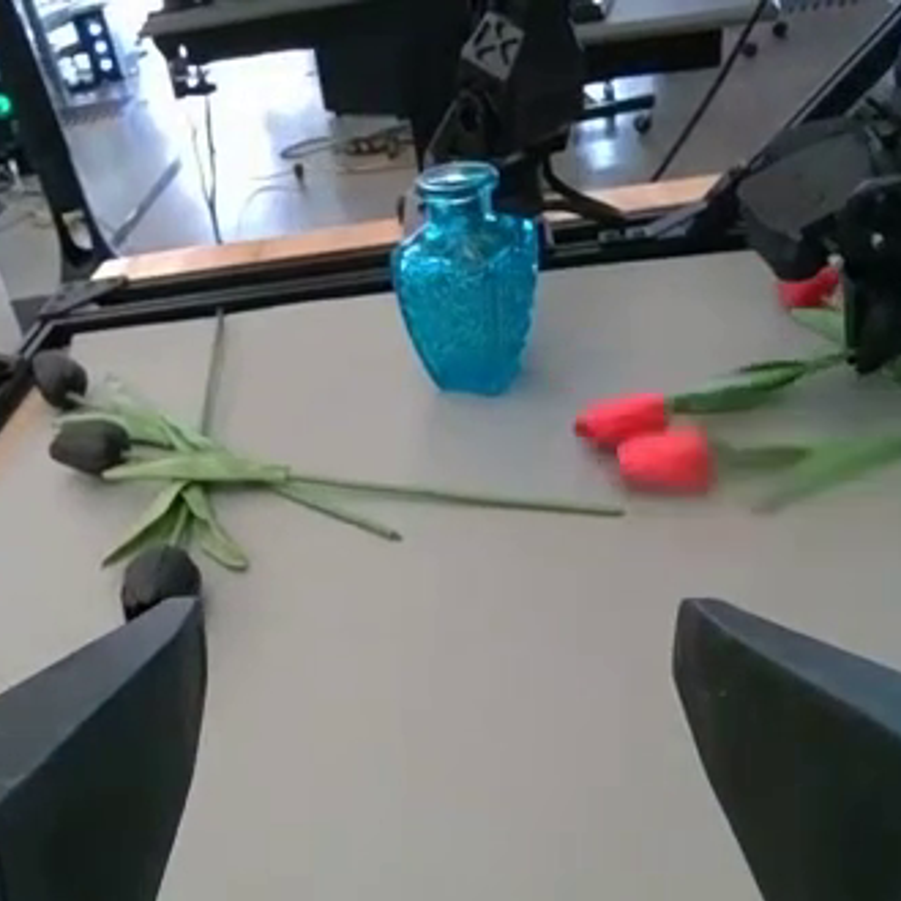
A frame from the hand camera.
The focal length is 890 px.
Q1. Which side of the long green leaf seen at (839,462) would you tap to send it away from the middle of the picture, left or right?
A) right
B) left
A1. B

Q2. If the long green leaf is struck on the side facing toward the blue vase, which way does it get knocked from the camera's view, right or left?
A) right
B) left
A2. A

